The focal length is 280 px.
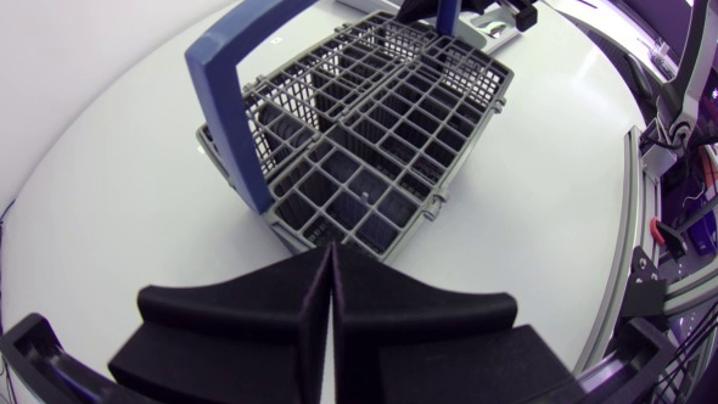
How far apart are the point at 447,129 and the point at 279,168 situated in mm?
112

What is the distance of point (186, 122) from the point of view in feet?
1.035

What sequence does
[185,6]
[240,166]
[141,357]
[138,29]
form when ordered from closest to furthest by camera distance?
[141,357] → [240,166] → [138,29] → [185,6]

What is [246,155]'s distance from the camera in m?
0.100

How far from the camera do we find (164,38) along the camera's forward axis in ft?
1.378

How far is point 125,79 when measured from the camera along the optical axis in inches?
14.53

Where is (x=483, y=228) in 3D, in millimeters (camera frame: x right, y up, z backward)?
(128, -29, -263)

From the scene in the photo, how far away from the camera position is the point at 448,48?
19.9 centimetres

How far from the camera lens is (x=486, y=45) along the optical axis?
0.355 meters

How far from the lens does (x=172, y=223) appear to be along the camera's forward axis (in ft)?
0.833

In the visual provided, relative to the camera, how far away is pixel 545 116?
0.337m

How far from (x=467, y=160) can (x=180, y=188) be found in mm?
334

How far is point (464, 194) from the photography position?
27.9 cm

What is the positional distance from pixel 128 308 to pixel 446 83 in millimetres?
380

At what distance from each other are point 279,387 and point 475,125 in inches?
6.89

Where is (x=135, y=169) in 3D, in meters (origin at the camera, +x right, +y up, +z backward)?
(-0.300, 0.036, -0.282)

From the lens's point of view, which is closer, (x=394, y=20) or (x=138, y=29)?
(x=394, y=20)

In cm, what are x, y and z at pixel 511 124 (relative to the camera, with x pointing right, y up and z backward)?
(21.0, 9.9, -32.4)

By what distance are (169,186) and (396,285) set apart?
0.314 meters

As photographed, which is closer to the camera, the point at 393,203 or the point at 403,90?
the point at 393,203

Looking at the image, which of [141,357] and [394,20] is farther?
[394,20]

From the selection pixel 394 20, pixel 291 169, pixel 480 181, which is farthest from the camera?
pixel 480 181

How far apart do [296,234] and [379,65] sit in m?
0.148
